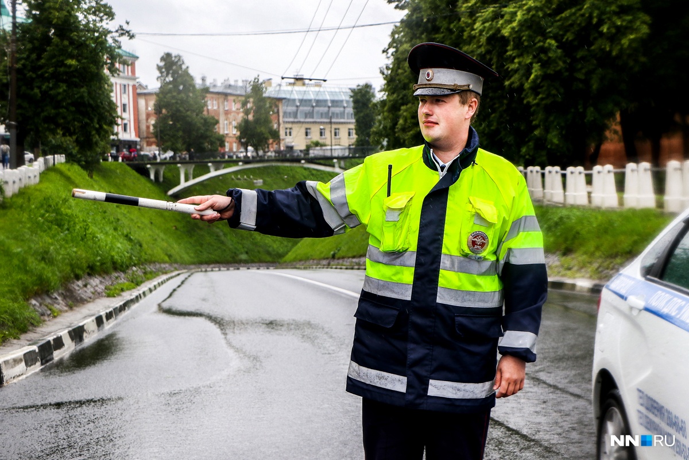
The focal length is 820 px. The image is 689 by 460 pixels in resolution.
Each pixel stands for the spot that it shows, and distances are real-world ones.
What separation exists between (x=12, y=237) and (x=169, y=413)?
8900 millimetres

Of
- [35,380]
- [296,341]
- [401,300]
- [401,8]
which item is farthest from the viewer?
[401,8]

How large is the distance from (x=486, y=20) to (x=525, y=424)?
85.3 ft

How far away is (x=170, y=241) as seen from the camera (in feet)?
186

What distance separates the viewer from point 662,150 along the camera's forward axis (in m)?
35.9

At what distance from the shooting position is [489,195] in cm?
294

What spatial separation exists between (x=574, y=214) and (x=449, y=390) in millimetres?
19185

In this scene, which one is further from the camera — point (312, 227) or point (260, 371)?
point (260, 371)

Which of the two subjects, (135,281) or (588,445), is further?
(135,281)

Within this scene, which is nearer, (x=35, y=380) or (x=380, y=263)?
(x=380, y=263)

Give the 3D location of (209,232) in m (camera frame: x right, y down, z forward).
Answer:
(-12.08, 0.18, 73.25)

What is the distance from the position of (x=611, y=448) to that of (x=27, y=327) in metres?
7.99

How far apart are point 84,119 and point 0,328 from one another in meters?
38.4

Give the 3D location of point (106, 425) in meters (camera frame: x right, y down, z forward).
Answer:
(-1.68, 1.38, 5.77)

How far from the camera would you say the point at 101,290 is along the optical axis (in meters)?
16.2

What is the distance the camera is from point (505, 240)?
2961 mm

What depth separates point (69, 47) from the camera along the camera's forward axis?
44125 mm

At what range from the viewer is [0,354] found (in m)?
8.00

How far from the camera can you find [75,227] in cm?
1939

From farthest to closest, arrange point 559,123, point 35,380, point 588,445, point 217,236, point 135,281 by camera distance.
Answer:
point 217,236
point 559,123
point 135,281
point 35,380
point 588,445

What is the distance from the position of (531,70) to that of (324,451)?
24597 mm

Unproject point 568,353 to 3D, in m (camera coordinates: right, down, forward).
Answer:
(2.22, 1.23, 8.09)

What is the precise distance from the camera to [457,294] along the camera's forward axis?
9.38 ft
